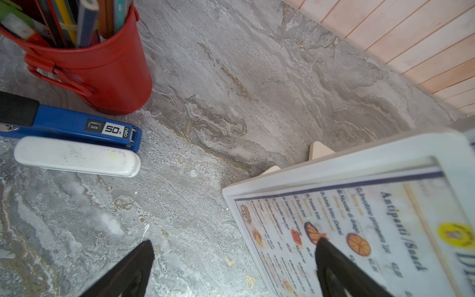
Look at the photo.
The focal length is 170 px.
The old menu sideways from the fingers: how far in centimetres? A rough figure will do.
Right: 8 cm
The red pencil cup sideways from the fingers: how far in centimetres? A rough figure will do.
Left: 12 cm
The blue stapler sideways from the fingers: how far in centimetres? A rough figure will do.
Left: 18 cm
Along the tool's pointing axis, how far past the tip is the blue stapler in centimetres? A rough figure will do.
10 cm
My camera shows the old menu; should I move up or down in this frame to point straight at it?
Up
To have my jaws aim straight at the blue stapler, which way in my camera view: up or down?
Up
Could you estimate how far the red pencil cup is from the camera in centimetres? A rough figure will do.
15 cm
